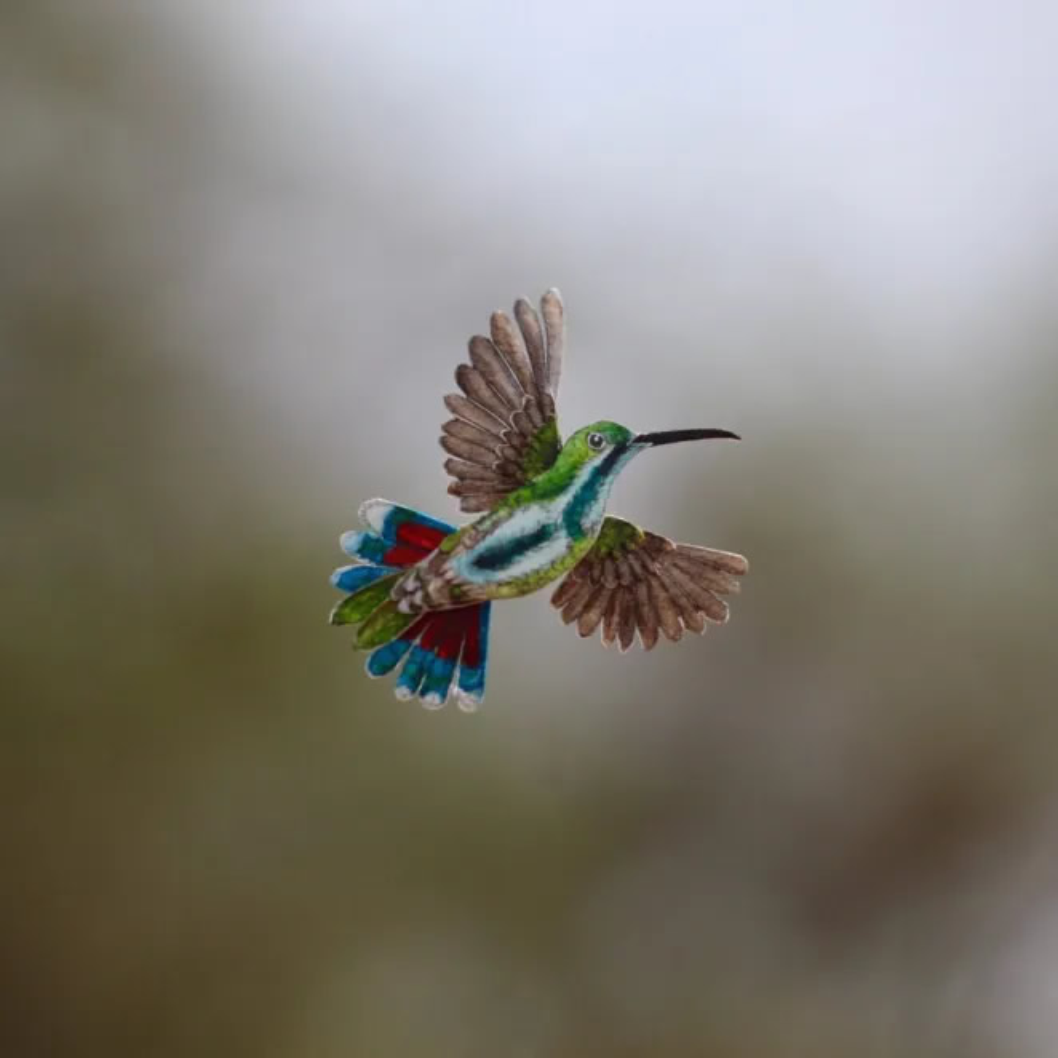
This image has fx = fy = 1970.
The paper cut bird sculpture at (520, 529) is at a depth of 29.4cm.
